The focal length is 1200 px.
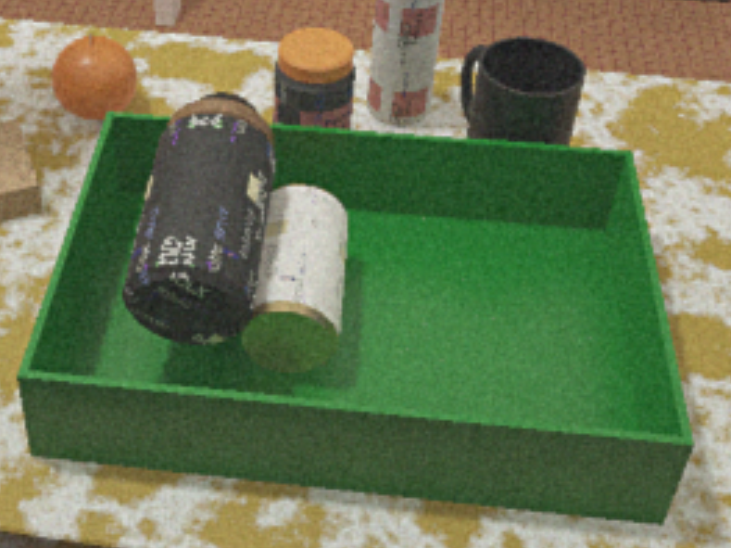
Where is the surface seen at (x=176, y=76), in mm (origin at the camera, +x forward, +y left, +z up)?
(1036, 165, 173)

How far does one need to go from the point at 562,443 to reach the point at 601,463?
0.089 ft

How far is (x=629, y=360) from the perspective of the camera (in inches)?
32.54

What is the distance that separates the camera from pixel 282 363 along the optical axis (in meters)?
0.786

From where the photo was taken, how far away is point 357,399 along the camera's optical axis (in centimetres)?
78.8

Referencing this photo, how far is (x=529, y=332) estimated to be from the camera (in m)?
0.843

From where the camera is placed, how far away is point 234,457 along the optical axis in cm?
72.4

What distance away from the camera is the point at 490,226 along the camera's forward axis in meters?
0.918

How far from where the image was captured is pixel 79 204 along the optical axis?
794mm

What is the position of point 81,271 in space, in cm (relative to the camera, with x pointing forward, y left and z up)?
(81.1, 19.4, 0.1)

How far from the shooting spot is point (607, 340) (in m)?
0.843

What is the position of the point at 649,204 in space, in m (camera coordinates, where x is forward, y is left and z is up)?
(0.955, -0.215, 0.054)

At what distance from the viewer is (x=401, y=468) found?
72.2 cm
